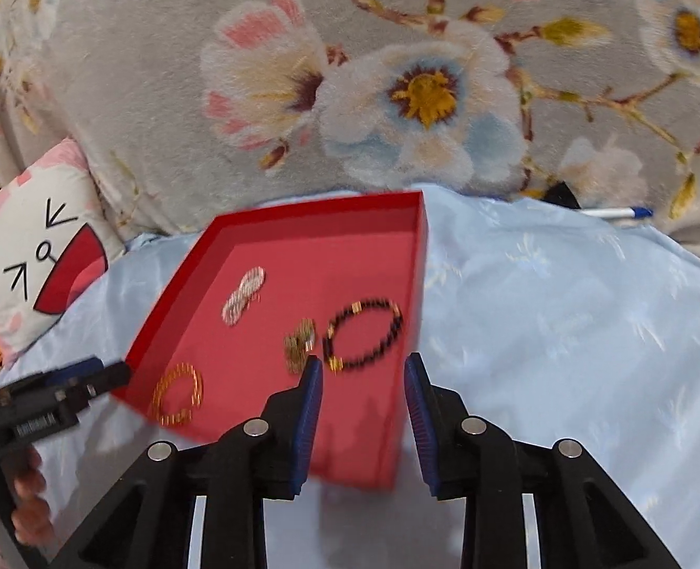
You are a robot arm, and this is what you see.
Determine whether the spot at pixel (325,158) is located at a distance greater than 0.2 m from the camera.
yes
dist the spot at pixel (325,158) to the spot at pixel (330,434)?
0.302 m
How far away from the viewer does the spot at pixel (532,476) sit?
0.062 m
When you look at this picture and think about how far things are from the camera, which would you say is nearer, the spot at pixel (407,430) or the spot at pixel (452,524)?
the spot at pixel (452,524)
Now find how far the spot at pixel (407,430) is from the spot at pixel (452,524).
0.072 m
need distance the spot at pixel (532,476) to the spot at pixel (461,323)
0.191 m
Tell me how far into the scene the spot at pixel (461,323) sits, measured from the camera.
0.247 m
